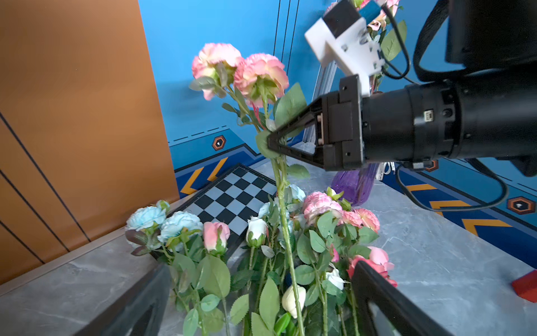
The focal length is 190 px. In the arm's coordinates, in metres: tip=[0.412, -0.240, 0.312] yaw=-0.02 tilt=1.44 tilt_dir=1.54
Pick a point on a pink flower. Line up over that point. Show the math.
Pink flower: pixel (240, 69)
Going straight down, the gripper lands: below the image
Error right in the image: about -0.033 m
Error up in the image: about 0.205 m
Image right, in the arm's axes = (cos(yaw), sin(yaw)) = (cos(-0.02), sin(-0.02)) = (1.000, -0.020)
Image up, in the arm's axes = (-sin(yaw), cos(yaw)) = (0.020, 1.000)
Move = error right * image right + error up * image up = -0.033 * (1.000, -0.020) + 0.205 * (0.020, 1.000) = (-0.029, 0.206) m
New position = tip + move = (0.412, -0.240) + (-0.029, 0.206) = (0.383, -0.034) m
Distance to move = sqrt((-0.029)^2 + 0.206^2) = 0.208 m
Lined up before the move (within 0.02 m)? 0.208 >= 0.02, so no
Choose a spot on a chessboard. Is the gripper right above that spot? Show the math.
Chessboard: pixel (232, 198)
Going straight down, the gripper lands: below the image
Error right in the image: about -0.052 m
Error up in the image: about 0.302 m
Image right, in the arm's axes = (cos(yaw), sin(yaw)) = (cos(-0.02), sin(-0.02)) = (1.000, -0.020)
Image up, in the arm's axes = (-sin(yaw), cos(yaw)) = (0.020, 1.000)
Move = error right * image right + error up * image up = -0.052 * (1.000, -0.020) + 0.302 * (0.020, 1.000) = (-0.046, 0.303) m
New position = tip + move = (0.412, -0.240) + (-0.046, 0.303) = (0.366, 0.063) m
Distance to move = sqrt((-0.046)^2 + 0.303^2) = 0.306 m
Lined up (within 0.02 m)? 0.306 >= 0.02, so no
